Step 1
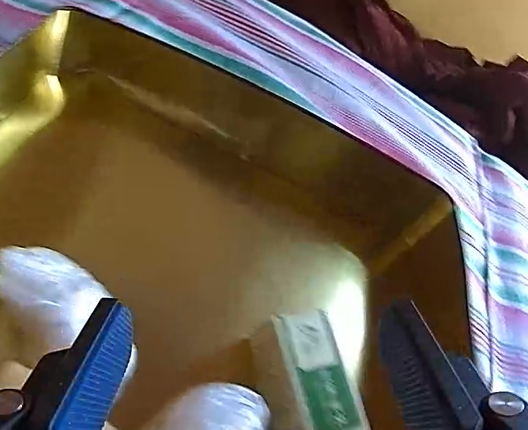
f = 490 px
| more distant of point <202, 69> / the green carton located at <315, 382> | point <202, 69> |
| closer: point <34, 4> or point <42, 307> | point <42, 307> |
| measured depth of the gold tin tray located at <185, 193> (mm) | 273 |
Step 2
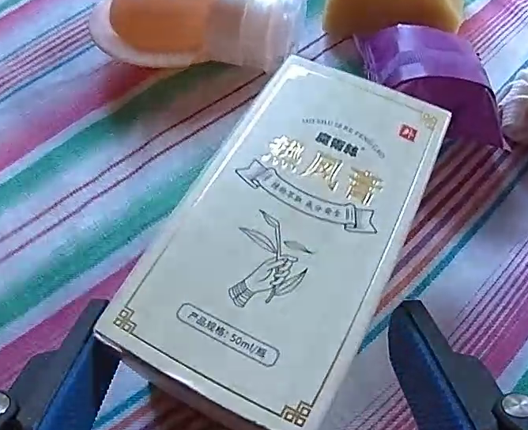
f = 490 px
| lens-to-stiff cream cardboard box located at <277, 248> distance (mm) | 107 |
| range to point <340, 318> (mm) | 99 |
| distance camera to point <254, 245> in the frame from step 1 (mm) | 275 |
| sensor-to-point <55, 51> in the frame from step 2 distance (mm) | 217 |
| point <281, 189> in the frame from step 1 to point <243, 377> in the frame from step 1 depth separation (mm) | 85 |
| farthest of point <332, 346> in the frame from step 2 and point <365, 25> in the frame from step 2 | point <365, 25> in the frame from step 2 |
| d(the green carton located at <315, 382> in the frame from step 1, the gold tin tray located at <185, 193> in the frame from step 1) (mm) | 130 |
